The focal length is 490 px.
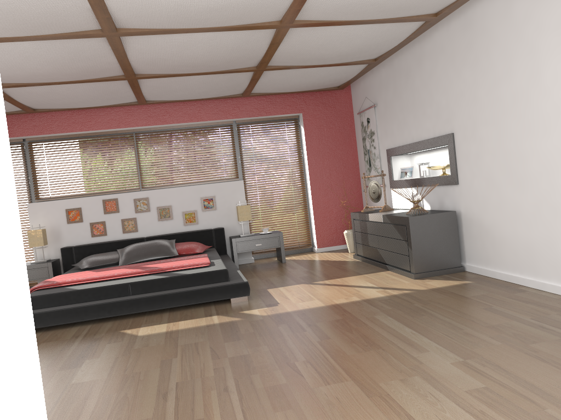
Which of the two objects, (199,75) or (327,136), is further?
(327,136)

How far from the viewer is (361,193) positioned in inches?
292

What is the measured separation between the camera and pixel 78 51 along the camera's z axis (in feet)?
13.4

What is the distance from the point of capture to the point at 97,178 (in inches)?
270

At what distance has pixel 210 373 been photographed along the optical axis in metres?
2.81

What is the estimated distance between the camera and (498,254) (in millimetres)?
4286

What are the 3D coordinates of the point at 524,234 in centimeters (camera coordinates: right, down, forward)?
(197, 20, 392)

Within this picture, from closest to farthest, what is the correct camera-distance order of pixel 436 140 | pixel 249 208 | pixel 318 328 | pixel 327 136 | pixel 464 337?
1. pixel 464 337
2. pixel 318 328
3. pixel 436 140
4. pixel 249 208
5. pixel 327 136

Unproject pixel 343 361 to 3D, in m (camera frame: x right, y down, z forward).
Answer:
(0.36, 0.86, 2.76)

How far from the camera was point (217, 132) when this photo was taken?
23.7 ft

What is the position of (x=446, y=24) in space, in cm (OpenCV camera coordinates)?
(159, -178, 466)

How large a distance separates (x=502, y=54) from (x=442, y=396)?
2.93m

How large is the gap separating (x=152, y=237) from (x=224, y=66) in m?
2.65

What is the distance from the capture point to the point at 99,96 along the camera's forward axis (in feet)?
18.7

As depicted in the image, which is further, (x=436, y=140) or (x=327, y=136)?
(x=327, y=136)

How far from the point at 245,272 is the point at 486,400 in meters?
4.38

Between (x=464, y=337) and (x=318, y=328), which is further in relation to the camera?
(x=318, y=328)

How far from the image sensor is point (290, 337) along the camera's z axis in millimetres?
3305

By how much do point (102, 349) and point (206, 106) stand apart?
14.0 feet

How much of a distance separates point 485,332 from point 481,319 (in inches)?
11.0

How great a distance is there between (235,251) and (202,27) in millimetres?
3337

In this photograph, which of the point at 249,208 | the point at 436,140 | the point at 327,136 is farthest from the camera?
the point at 327,136

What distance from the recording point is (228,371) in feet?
9.19
